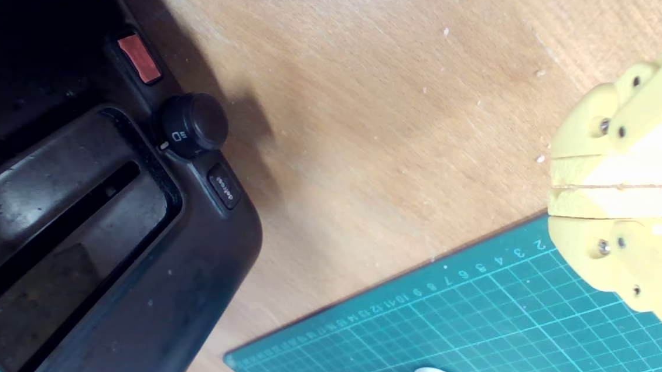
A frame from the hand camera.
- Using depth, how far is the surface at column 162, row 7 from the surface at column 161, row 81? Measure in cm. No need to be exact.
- 6 centimetres.
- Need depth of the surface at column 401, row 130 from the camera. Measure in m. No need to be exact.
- 0.26 metres.
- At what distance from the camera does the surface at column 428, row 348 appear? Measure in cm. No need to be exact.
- 36 centimetres.
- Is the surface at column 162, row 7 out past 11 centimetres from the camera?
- Yep.
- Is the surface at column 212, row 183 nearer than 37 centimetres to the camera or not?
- Yep.
